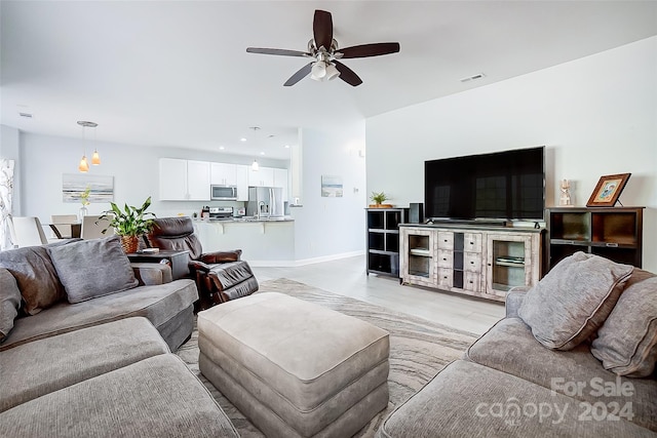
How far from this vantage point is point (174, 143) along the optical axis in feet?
22.3

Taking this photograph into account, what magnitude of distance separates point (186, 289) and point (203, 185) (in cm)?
573

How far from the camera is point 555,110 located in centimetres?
328

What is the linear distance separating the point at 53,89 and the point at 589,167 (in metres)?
6.14

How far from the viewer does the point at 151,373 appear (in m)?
1.16

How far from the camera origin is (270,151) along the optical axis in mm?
8016

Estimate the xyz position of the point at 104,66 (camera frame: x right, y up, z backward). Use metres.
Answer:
(-2.30, 1.57, -3.08)

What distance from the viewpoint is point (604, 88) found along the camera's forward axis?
298cm

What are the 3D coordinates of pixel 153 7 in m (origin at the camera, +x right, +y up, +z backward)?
(-1.29, 1.55, -2.21)

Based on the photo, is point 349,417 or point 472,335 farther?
point 472,335

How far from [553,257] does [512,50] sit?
83.7 inches

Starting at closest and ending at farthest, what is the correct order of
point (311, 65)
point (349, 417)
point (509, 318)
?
point (349, 417) < point (509, 318) < point (311, 65)

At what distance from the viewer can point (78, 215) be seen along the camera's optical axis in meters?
6.22

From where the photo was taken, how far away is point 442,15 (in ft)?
7.73

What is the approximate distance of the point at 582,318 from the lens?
4.16ft

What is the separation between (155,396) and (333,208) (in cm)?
559

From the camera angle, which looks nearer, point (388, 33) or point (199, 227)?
point (388, 33)

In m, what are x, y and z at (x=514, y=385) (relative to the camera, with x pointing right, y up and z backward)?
(0.65, -0.58, -1.05)

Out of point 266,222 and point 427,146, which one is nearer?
point 427,146

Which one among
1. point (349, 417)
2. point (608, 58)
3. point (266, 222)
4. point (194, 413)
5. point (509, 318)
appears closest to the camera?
point (194, 413)

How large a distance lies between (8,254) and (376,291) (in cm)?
345

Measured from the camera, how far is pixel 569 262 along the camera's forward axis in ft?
5.31

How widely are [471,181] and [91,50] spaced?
4242 mm
